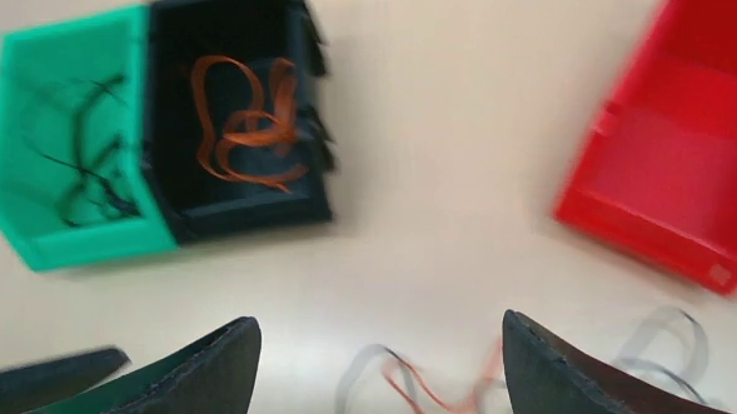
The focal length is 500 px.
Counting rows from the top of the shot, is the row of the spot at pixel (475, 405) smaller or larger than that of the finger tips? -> Larger.
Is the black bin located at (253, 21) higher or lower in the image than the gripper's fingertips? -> Higher.
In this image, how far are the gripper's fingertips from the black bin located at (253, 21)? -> 326 mm.
